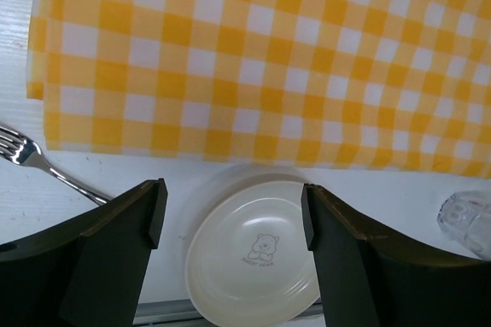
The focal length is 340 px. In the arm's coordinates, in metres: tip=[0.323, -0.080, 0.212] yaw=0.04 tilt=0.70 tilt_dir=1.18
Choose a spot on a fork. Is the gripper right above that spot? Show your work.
Fork: at (2, 141)
Going straight down, the gripper lands at: (174, 122)
Offset right in the picture ≈ -0.147 m
Offset up in the picture ≈ -0.011 m
Picture right, in the arm's axes = (cos(yaw), sin(yaw)) = (cos(0.04), sin(0.04)) = (0.999, 0.040)
Picture up, in the arm's axes = (-sin(yaw), cos(yaw)) = (-0.040, 0.999)
Move = offset right · picture right + offset up · picture up = -0.147 · (0.999, 0.040) + (-0.011) · (-0.040, 0.999) = (-0.146, -0.017) m
Goal = tip + move = (0.323, -0.080) + (-0.146, -0.017) = (0.177, -0.097) m
Length of the move = √((-0.146)² + (-0.017)²) = 0.147 m
Lined up (within 0.02 m)? 0.147 ≥ 0.02, so no
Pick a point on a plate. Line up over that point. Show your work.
Plate: at (251, 277)
Going straight down, the gripper lands at: (174, 122)
Offset right in the picture ≈ 0.089 m
Offset up in the picture ≈ -0.203 m
Picture right, in the arm's axes = (cos(yaw), sin(yaw)) = (cos(0.04), sin(0.04)) = (0.999, 0.040)
Picture up, in the arm's axes = (-sin(yaw), cos(yaw)) = (-0.040, 0.999)
Move = offset right · picture right + offset up · picture up = 0.089 · (0.999, 0.040) + (-0.203) · (-0.040, 0.999) = (0.097, -0.199) m
Goal = tip + move = (0.323, -0.080) + (0.097, -0.199) = (0.420, -0.279) m
Length of the move = √(0.097² + (-0.199)²) = 0.221 m
Lined up before moving (within 0.02 m)? 0.221 ≥ 0.02, so no
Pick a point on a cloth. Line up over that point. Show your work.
Cloth: at (325, 55)
Going straight down, the gripper lands at: (174, 122)
Offset right in the picture ≈ 0.163 m
Offset up in the picture ≈ 0.064 m
Picture right, in the arm's axes = (cos(yaw), sin(yaw)) = (cos(0.04), sin(0.04)) = (0.999, 0.040)
Picture up, in the arm's axes = (-sin(yaw), cos(yaw)) = (-0.040, 0.999)
Move = offset right · picture right + offset up · picture up = 0.163 · (0.999, 0.040) + 0.064 · (-0.040, 0.999) = (0.160, 0.070) m
Goal = tip + move = (0.323, -0.080) + (0.160, 0.070) = (0.483, -0.010) m
Length of the move = √(0.160² + 0.070²) = 0.175 m
Lined up before moving (within 0.02 m)? 0.175 ≥ 0.02, so no
